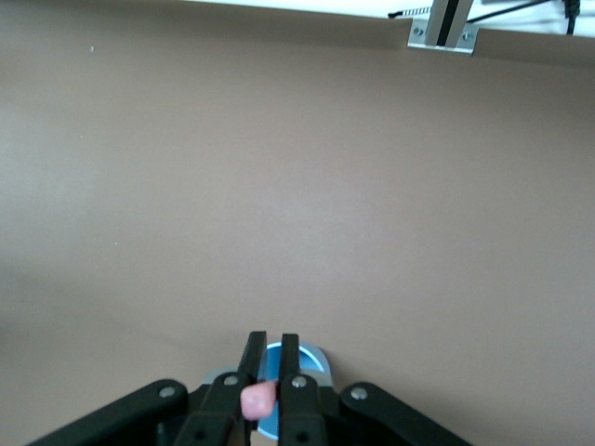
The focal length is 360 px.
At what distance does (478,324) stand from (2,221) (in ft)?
2.120

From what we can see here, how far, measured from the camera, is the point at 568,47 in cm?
42.1

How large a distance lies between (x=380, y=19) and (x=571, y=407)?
494 millimetres

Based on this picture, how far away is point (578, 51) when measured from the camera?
0.418m

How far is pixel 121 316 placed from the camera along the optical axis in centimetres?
45.5

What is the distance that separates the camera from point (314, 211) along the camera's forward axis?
43.7 cm

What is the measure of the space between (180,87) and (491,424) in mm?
557

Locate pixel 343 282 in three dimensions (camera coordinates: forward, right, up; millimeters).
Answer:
(415, 50, -66)

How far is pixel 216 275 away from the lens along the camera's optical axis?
0.443 meters

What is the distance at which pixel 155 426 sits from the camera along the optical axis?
101 millimetres

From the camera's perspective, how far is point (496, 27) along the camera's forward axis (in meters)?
0.441

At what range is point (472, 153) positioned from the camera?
16.42 inches

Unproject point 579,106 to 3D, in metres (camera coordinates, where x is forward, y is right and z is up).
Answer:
(0.406, 0.319, 0.135)

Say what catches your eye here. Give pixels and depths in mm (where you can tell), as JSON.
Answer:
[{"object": "pink chopstick", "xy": [258, 400], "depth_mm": 109}, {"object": "blue cup", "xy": [306, 365]}]

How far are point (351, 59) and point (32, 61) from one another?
0.506 metres

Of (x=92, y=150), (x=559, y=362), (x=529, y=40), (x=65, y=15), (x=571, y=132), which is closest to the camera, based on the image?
(x=559, y=362)

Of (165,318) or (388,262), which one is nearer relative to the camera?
(388,262)

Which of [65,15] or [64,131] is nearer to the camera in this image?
[64,131]
